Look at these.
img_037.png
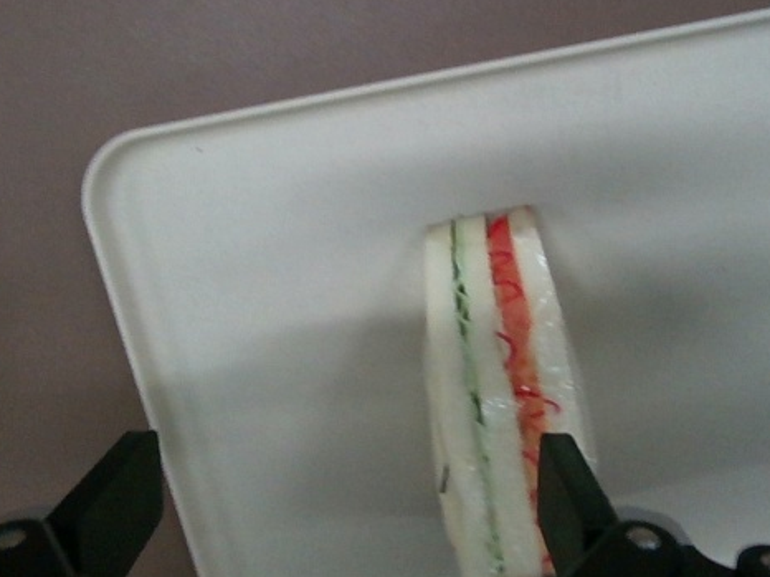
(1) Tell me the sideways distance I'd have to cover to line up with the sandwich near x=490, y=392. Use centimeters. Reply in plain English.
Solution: Should be 4.5 centimeters to the right.
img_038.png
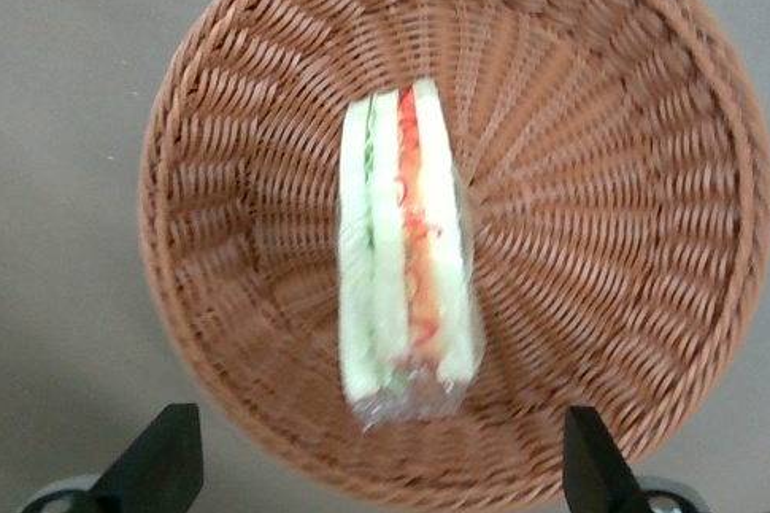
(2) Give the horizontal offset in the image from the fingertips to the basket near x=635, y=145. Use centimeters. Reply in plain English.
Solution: 11.7 centimeters to the right, approximately.
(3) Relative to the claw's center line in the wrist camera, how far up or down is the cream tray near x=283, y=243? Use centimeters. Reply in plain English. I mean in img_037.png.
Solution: Nudge it 2.8 centimeters up.
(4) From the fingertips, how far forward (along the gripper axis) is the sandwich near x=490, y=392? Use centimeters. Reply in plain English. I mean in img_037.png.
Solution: Approximately 7.4 centimeters.
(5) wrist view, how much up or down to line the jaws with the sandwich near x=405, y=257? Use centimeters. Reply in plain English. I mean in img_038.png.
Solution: I'd say 2.7 centimeters up.
